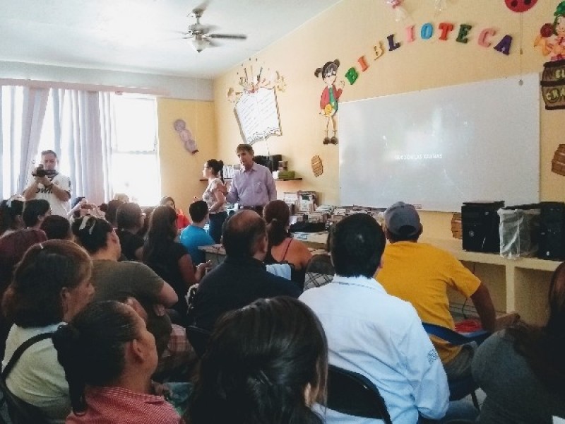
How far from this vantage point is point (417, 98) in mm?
4637

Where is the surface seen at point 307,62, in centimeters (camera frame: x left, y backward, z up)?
(-28, -584, 166)

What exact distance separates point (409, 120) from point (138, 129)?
4.09 m

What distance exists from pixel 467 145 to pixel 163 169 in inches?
175

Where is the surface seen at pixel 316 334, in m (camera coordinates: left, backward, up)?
(-0.06, -0.88, -0.21)

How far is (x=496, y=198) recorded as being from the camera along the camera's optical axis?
13.5 ft

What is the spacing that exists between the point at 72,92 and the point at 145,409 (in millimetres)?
6247

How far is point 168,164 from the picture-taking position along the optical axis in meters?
7.42

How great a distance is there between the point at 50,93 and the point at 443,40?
471 cm

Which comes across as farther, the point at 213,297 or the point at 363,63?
the point at 363,63

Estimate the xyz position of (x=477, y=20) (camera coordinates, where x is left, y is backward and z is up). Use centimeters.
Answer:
(-154, -413, 151)

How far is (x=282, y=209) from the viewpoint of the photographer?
3037mm

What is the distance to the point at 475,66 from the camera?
420 centimetres

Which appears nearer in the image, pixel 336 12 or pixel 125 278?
pixel 125 278

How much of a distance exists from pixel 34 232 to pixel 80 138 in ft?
14.6

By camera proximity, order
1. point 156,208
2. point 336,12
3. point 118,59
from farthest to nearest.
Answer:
1. point 118,59
2. point 336,12
3. point 156,208

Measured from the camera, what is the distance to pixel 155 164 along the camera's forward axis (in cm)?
742

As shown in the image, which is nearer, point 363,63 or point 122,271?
point 122,271

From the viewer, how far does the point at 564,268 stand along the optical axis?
122cm

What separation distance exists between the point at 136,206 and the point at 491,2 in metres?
3.07

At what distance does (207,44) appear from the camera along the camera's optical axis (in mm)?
5250

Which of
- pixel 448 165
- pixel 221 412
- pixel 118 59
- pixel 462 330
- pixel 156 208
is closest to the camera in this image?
pixel 221 412

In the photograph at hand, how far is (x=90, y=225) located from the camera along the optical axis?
2473 mm
